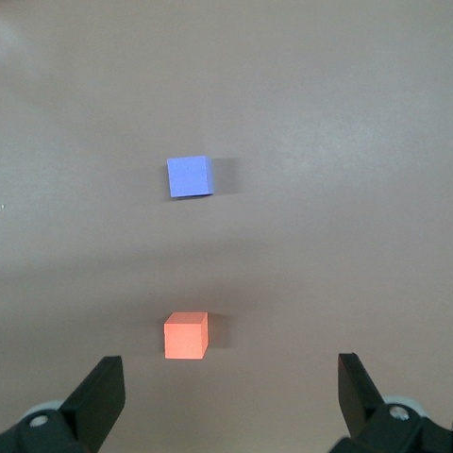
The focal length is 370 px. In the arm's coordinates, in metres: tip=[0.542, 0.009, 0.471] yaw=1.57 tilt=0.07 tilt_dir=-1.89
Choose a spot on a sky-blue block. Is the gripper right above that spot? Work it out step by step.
Sky-blue block: at (191, 174)
Spot straight below the gripper: (263, 236)
Gap right in the image ≈ -0.109 m
Gap up in the image ≈ 0.105 m
Image right, in the arm's axes = (cos(yaw), sin(yaw)) = (cos(1.57), sin(1.57)) = (0.001, 1.000)
Image up, in the arm's axes = (-sin(yaw), cos(yaw)) = (-1.000, 0.001)
Move = gap right × image right + gap up × image up = -0.109 × (0.001, 1.000) + 0.105 × (-1.000, 0.001) = (-0.105, -0.109) m
Target = tip + move = (0.542, 0.009) + (-0.105, -0.109) = (0.437, -0.100) m
Length of the move = √((-0.105)² + (-0.109)²) = 0.151 m
Lined up (within 0.02 m)? 0.151 ≥ 0.02, so no
